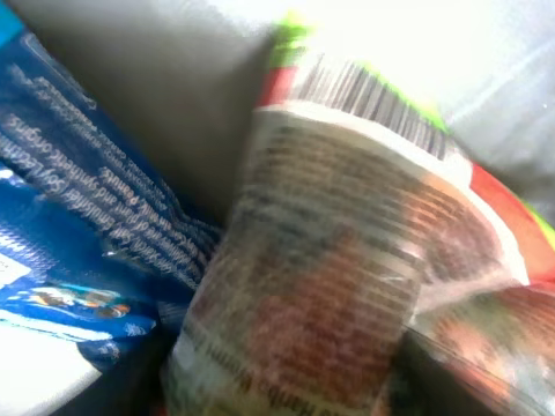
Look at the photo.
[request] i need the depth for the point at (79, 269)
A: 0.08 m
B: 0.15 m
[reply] A
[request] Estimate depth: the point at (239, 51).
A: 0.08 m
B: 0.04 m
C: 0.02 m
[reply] A
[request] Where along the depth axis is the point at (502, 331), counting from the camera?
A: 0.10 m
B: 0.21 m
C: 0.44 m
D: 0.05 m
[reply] A
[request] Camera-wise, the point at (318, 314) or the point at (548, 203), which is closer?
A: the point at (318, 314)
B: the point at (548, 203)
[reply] A
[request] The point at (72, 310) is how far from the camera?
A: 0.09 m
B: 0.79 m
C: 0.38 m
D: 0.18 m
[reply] A
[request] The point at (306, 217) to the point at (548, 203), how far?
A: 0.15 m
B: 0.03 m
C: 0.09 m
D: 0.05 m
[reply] C
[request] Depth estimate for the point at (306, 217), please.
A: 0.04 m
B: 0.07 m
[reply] B
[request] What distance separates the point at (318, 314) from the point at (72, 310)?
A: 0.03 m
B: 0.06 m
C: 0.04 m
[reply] B
